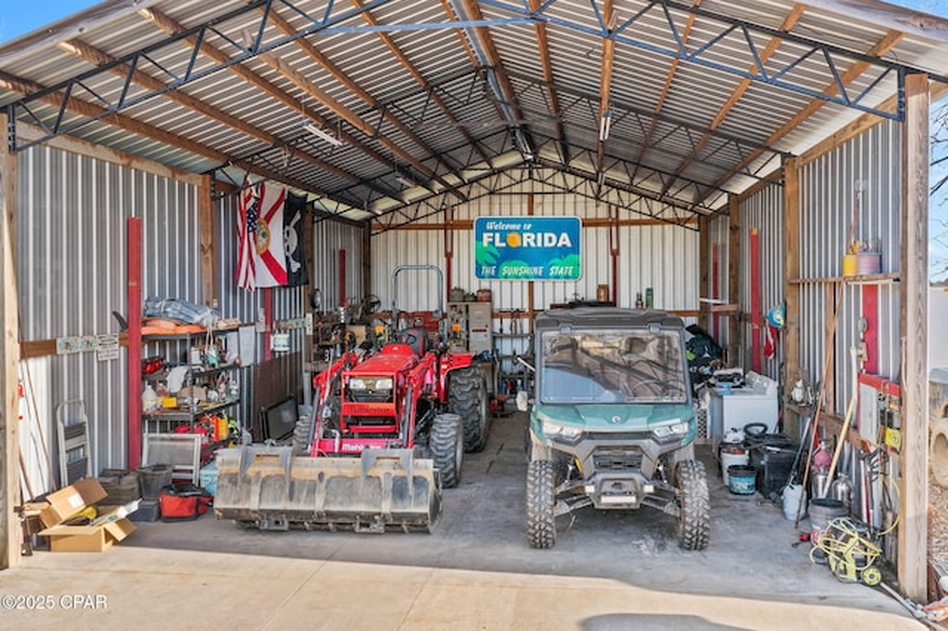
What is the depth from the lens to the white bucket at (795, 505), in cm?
690.6
